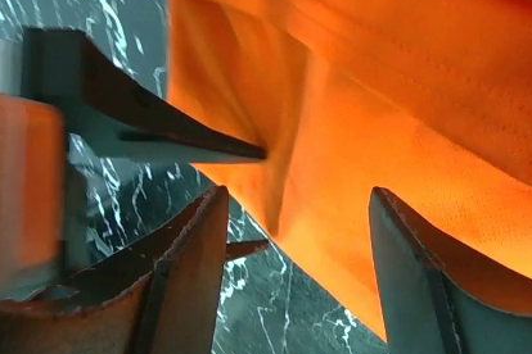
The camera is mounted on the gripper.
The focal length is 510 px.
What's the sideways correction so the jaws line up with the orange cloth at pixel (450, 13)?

Right 0.042 m

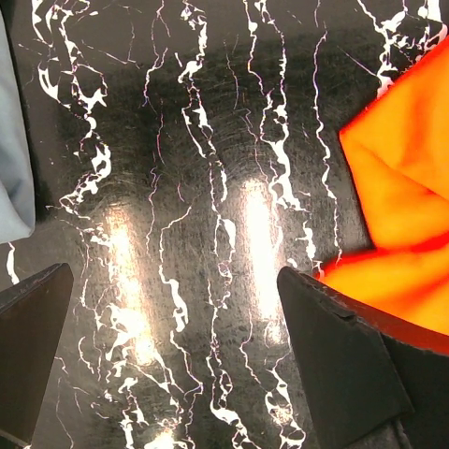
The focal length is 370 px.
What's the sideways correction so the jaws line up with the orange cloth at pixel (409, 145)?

Right 0.177 m

